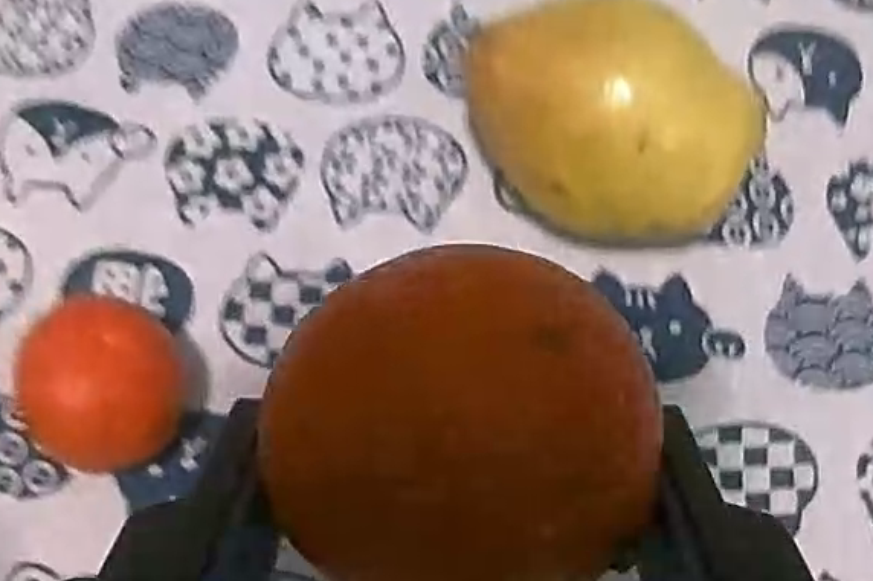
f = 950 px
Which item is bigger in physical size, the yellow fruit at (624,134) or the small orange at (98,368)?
The yellow fruit
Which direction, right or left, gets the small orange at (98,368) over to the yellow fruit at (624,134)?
Right
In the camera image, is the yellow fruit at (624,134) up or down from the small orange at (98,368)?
Up
